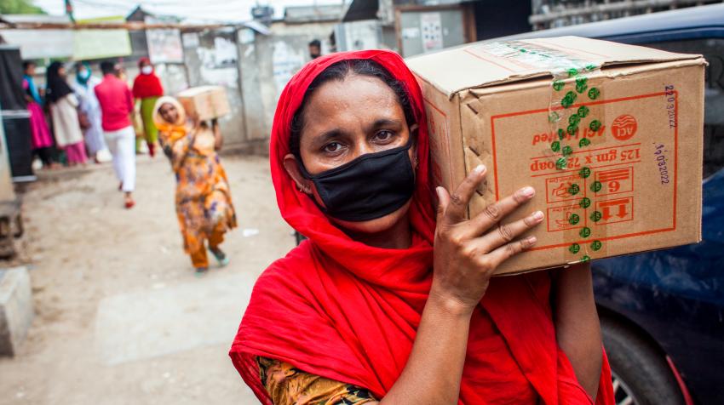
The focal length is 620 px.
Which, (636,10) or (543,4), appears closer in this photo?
(636,10)

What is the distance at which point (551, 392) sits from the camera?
1.30 meters

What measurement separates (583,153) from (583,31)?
173cm

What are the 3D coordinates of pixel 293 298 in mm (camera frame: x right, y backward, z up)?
(-142, -1289, -198)

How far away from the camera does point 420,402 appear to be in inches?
44.3

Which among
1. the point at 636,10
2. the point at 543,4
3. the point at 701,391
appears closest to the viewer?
the point at 701,391

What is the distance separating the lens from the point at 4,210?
661 cm

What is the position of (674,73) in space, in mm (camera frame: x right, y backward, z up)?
(539, -1076, 223)

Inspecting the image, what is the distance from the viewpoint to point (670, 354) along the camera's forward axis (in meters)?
2.16

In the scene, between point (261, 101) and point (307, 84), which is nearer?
point (307, 84)

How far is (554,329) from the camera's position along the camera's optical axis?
1.43 metres

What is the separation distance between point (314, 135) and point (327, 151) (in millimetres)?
44

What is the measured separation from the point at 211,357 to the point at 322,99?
3358 millimetres

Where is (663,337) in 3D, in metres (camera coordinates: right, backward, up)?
(1.05, -2.17, -0.47)

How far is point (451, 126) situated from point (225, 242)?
615 cm

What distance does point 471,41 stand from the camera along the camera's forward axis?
26.0 feet

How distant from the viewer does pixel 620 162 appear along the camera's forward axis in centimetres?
111

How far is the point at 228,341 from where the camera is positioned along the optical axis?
4.47 meters

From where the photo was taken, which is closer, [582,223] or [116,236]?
[582,223]

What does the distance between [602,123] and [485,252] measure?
0.30m

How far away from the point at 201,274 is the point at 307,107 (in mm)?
5005

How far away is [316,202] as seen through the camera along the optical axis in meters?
1.37

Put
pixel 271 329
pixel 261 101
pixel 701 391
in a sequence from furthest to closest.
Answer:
pixel 261 101 → pixel 701 391 → pixel 271 329
